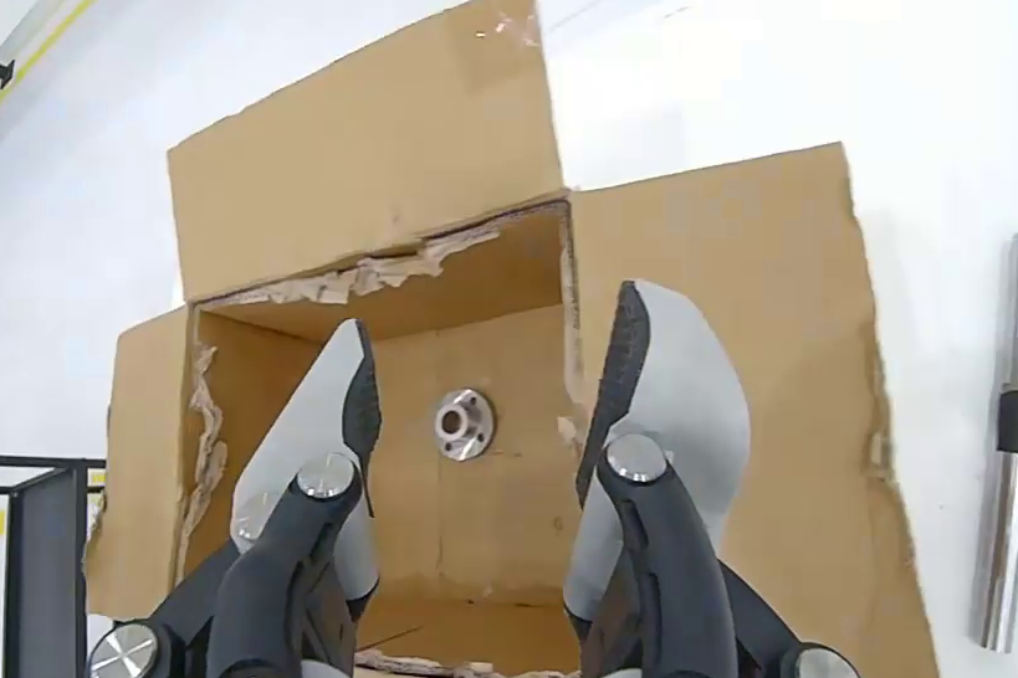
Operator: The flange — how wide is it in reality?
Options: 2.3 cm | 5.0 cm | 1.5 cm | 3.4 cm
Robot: 5.0 cm
